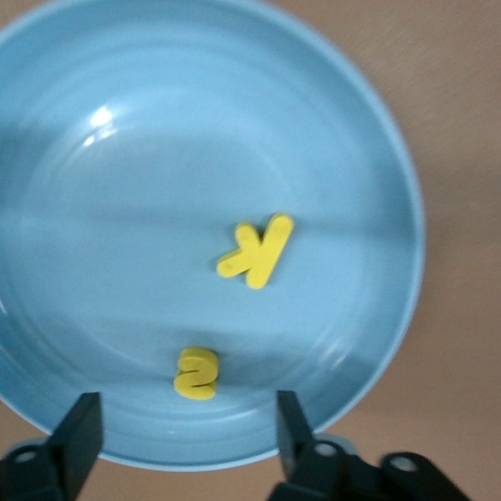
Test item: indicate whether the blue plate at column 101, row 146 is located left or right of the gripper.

Left.

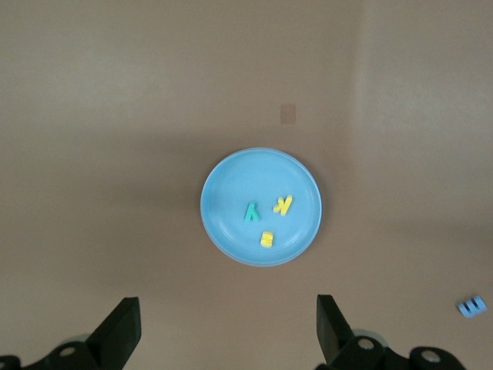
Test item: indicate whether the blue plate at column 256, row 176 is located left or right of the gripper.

Right.

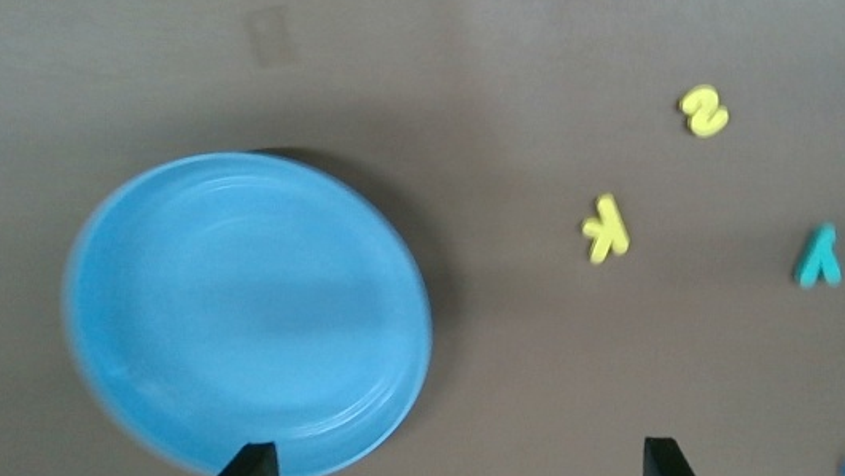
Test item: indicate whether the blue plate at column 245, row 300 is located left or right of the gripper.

Left.

